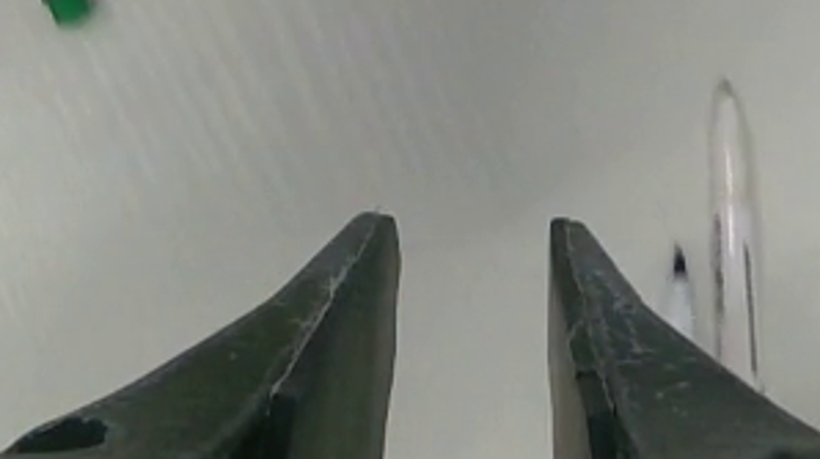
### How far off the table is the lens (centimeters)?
It's 26.4 cm up.

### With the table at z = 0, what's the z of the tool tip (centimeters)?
The drop is 11.4 cm.

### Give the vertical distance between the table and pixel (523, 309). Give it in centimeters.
Its height is 0.0 cm.

